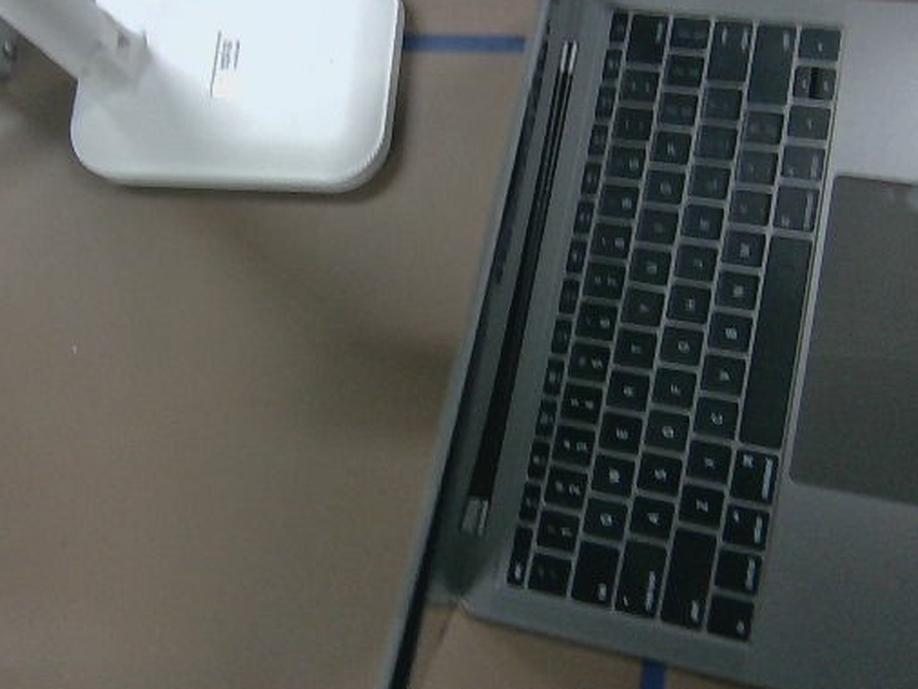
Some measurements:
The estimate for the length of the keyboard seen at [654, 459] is 0.272 metres.
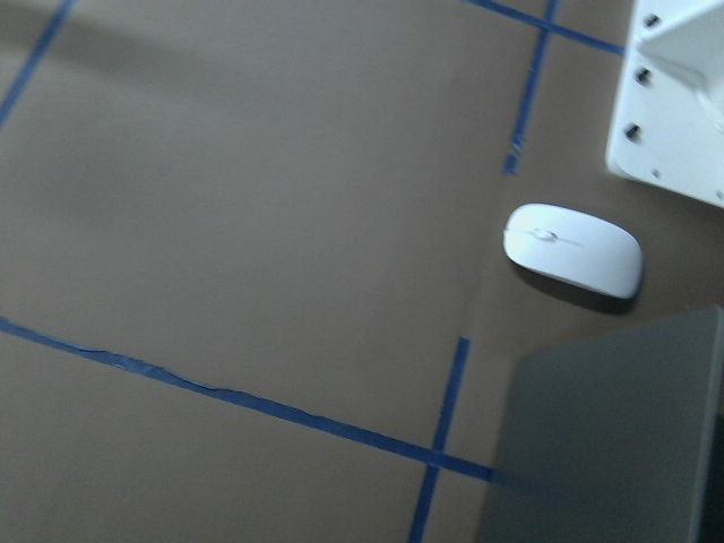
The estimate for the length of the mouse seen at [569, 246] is 0.112 metres.
